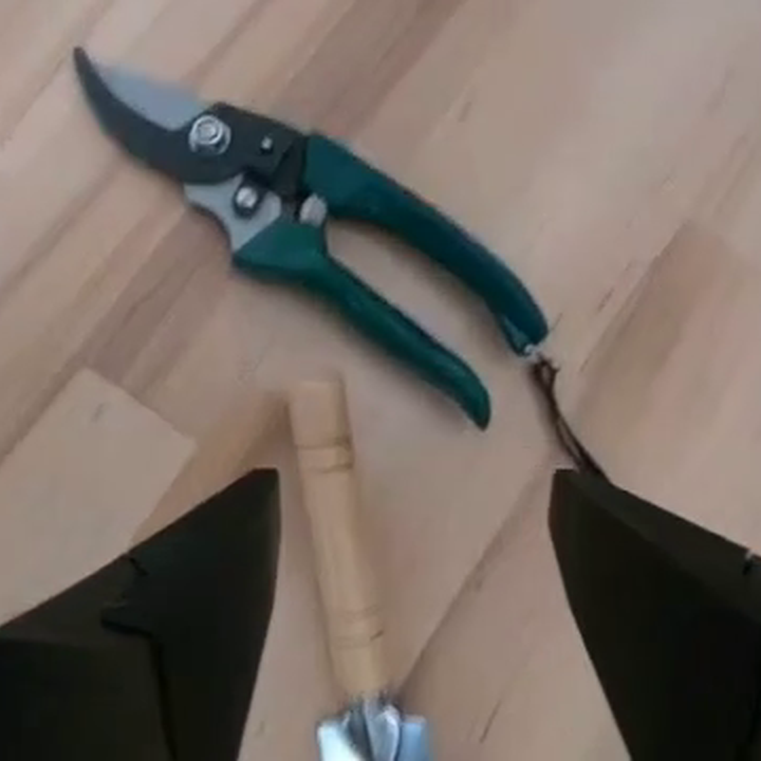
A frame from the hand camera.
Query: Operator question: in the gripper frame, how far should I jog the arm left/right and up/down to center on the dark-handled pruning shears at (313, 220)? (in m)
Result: 0.024 m to the left; 0.032 m up
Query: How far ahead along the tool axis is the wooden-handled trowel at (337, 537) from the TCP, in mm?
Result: approximately 69 mm
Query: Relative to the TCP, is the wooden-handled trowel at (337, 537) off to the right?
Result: no
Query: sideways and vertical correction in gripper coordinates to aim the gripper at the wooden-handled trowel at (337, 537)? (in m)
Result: 0.016 m to the left; 0.050 m down
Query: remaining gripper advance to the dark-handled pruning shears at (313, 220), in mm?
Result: approximately 116 mm
